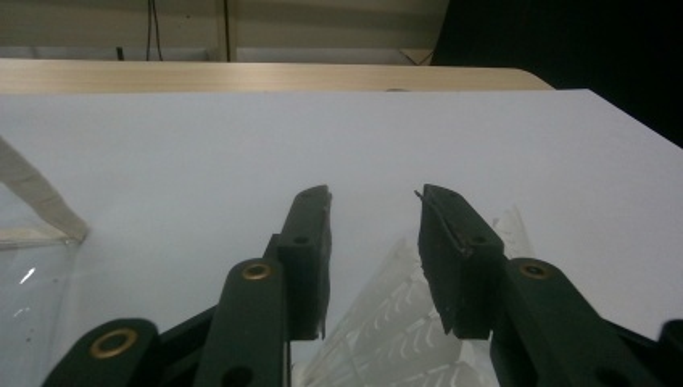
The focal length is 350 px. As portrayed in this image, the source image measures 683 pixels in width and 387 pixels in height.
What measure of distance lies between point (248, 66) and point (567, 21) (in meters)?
0.759

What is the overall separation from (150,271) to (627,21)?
89.0 centimetres

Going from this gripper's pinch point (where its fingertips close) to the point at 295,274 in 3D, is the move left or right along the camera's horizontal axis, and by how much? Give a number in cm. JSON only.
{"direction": "left", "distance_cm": 1.9}

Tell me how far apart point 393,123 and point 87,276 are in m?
0.236

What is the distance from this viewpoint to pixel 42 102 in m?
0.243

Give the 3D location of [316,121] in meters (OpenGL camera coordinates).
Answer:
(-0.021, 0.058, -0.282)

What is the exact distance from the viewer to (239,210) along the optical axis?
0.664 feet

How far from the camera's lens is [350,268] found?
0.187m

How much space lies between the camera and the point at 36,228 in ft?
0.544

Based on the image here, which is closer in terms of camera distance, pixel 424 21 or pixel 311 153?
pixel 311 153

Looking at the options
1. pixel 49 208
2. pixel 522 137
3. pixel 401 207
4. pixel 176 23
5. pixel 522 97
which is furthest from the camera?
pixel 176 23

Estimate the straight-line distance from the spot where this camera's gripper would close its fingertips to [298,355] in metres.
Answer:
0.076

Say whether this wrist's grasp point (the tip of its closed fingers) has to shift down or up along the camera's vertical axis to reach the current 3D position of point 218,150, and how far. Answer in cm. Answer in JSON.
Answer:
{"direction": "up", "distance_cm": 3.7}

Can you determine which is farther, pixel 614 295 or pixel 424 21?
pixel 424 21

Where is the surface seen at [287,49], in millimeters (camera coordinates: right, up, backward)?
(-220, 582, -1406)

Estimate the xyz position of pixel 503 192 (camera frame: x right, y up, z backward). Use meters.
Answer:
(0.119, 0.001, -0.256)

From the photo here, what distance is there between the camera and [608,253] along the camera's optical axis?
0.748 ft

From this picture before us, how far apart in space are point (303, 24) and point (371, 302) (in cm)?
139.9

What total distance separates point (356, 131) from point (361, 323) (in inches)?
6.35

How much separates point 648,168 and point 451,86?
0.212 m

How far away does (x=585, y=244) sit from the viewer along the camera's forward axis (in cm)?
23.1

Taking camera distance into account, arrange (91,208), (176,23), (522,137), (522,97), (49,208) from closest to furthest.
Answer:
(49,208)
(91,208)
(522,137)
(522,97)
(176,23)

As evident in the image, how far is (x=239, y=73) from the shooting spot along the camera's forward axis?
0.361 m

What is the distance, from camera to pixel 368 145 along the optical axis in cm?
27.0

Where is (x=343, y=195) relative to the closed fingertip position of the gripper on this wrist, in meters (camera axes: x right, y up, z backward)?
(-0.008, 0.006, -0.113)

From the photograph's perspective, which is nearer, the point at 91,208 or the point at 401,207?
the point at 91,208

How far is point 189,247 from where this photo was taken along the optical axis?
0.179 m
